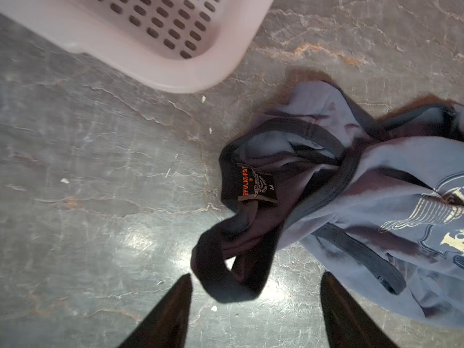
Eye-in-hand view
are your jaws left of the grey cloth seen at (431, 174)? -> Yes.
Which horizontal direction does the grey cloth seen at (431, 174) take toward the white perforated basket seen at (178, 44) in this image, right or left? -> Left.
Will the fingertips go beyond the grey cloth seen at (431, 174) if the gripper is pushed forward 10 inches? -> Yes.
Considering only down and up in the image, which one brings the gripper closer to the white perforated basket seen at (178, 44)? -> Up.
